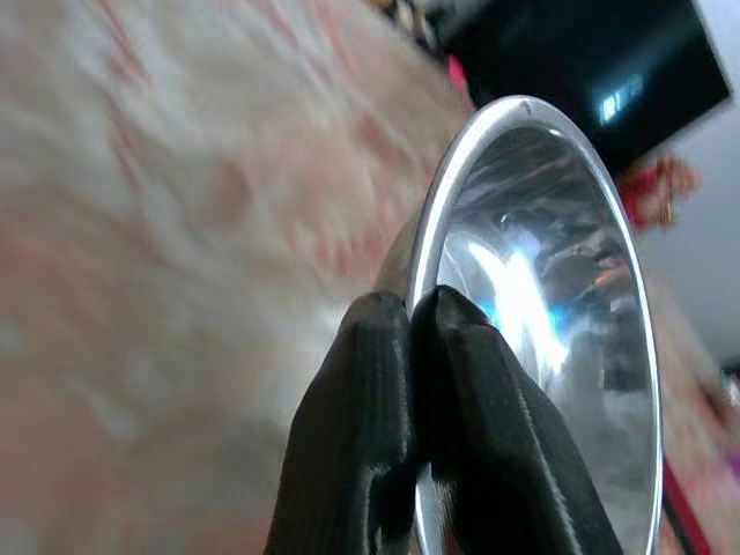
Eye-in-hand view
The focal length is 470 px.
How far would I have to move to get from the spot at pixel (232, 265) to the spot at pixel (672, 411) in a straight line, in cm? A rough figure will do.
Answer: about 75 cm
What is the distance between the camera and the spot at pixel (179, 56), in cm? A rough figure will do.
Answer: about 31 cm
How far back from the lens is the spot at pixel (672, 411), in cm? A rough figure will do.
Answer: about 72 cm
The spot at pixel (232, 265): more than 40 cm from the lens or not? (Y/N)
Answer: N
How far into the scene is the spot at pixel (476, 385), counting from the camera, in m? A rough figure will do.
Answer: about 0.06 m
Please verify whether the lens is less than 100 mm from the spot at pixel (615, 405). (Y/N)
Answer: N
